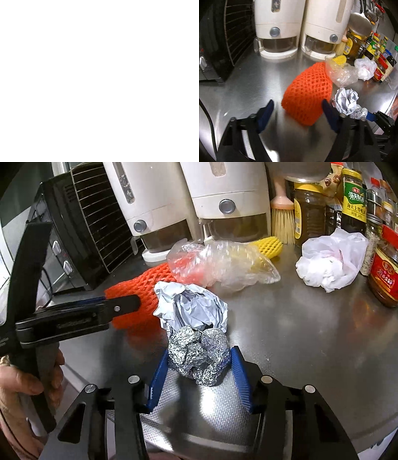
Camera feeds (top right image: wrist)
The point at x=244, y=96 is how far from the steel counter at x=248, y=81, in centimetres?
approximately 4.4 cm
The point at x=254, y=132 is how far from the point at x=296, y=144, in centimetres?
approximately 8.5 cm
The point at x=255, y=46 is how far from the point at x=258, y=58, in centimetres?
approximately 4.3 cm
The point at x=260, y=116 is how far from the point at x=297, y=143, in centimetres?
approximately 8.1 cm
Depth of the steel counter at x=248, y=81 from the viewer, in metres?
approximately 0.165 m
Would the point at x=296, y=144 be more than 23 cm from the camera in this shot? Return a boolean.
false
